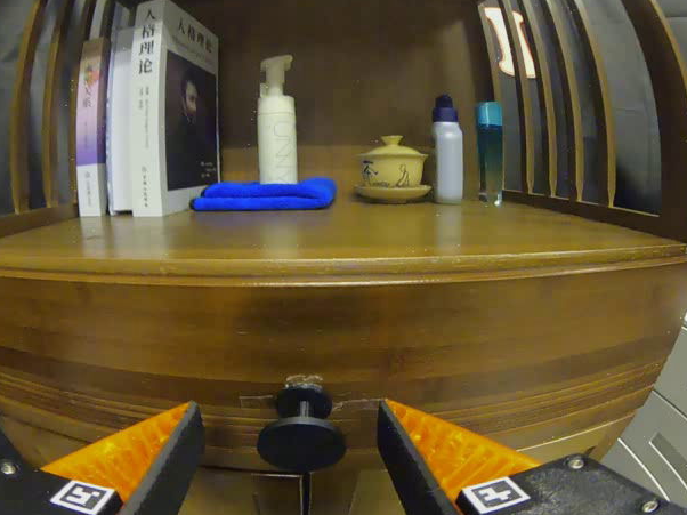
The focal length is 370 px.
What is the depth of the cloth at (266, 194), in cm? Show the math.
True span: about 13.6 cm
Endpoints: (195, 198), (334, 192)
Span in pixels = sqrt((334 - 195)^2 + (198 - 192)^2) = 139 px
Distance = focal length * true span / span in pixels = 370 * 13.6 / 139 = 36.2 cm
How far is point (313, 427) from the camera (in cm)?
12.8
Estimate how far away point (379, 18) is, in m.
0.43
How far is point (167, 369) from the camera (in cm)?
17.5
